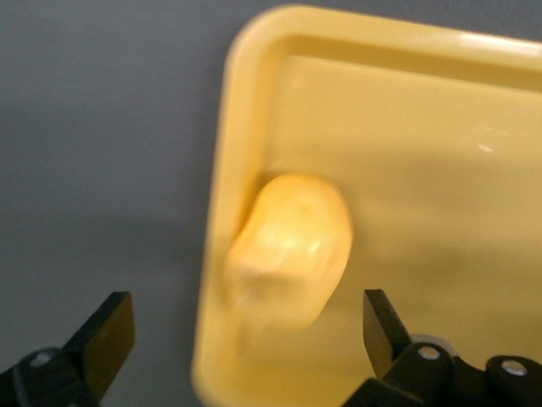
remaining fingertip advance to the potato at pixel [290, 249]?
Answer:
About 6.0cm
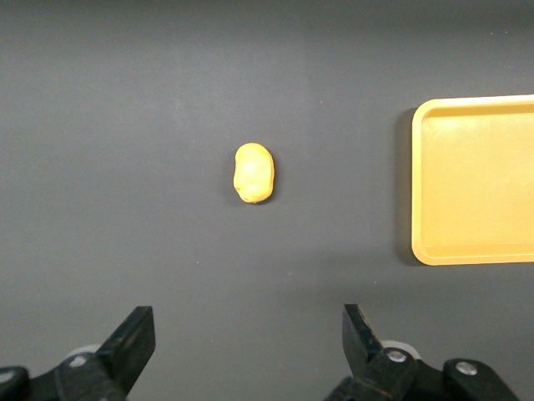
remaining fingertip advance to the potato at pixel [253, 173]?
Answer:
About 34.3cm
